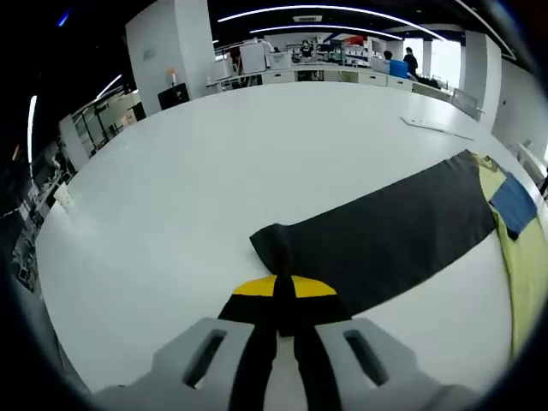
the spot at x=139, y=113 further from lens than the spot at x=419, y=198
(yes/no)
yes
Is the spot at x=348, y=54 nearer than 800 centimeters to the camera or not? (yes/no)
yes
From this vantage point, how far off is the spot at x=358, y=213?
I'd estimate 17.1 centimeters.
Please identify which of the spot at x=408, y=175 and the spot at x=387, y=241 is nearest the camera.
The spot at x=387, y=241 is nearer the lens.
